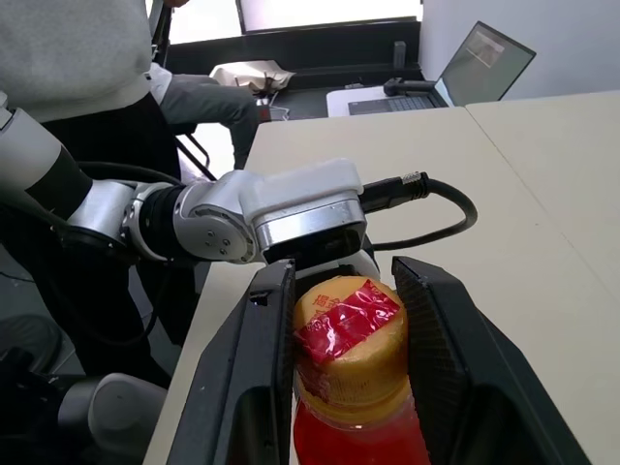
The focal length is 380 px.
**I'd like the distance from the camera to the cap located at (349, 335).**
roughly 8.3cm

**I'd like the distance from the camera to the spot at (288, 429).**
roughly 6.7cm

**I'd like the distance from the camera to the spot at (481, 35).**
roughly 97.9cm

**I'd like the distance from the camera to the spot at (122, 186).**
roughly 29.4cm

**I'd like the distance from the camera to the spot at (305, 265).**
roughly 13.8cm

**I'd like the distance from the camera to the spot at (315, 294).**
roughly 9.4cm

